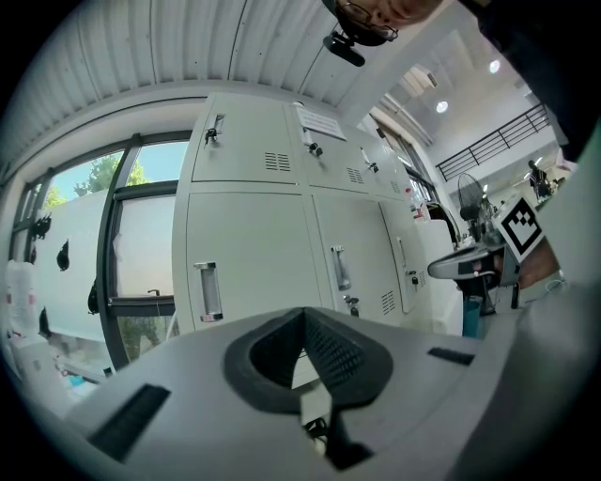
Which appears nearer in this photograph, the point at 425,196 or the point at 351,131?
the point at 351,131

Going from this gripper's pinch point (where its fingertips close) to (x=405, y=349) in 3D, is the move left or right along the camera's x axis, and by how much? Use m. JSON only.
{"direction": "right", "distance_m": 0.043}

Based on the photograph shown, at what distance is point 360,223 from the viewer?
0.414 m

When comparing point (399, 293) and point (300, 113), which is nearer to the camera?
point (399, 293)

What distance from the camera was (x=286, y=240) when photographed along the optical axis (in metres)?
0.306

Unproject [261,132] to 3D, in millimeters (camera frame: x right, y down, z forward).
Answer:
(-120, -320, 359)

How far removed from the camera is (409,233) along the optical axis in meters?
0.540

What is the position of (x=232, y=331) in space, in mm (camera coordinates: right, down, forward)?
(-41, 55, 71)

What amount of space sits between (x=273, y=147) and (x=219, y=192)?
8.28 inches

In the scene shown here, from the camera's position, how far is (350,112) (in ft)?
3.891

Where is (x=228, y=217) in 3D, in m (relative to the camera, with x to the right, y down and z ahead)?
(-0.148, -0.044, 0.268)

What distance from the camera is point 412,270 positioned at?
48.3 centimetres

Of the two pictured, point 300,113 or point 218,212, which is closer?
point 218,212

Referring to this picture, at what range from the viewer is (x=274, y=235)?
11.75 inches

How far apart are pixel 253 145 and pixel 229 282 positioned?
1.154 feet

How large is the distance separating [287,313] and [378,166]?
2.396ft

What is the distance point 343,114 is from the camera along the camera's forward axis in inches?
49.42

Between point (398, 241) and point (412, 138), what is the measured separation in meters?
6.178

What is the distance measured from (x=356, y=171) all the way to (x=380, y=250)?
302 millimetres

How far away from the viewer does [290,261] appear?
297 mm

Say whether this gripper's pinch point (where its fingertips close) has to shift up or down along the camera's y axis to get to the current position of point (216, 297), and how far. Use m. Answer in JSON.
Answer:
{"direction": "down", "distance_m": 0.052}

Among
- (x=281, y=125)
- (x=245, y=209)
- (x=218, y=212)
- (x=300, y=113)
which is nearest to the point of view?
(x=218, y=212)

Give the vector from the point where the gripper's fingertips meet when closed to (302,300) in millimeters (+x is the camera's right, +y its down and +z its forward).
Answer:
(-5, 76, 176)

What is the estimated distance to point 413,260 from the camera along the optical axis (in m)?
0.501

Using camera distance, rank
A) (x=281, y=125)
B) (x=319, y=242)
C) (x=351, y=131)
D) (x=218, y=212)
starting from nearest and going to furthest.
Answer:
(x=218, y=212), (x=319, y=242), (x=281, y=125), (x=351, y=131)

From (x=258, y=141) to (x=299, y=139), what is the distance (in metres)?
0.140

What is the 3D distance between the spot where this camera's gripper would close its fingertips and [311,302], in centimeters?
20.1
